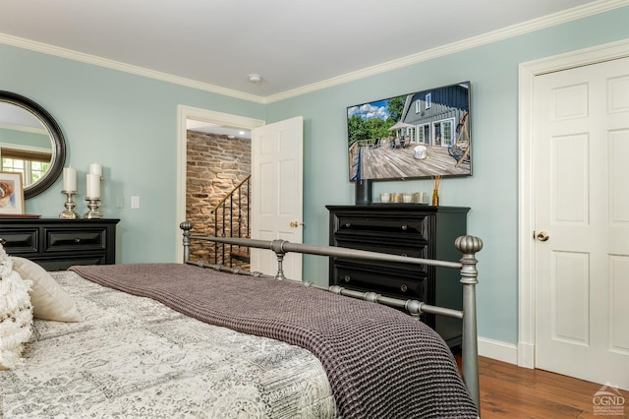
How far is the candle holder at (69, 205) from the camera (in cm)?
342.2
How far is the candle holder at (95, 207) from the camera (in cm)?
351.4
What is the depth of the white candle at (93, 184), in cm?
346.0
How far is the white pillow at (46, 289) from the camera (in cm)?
121.9
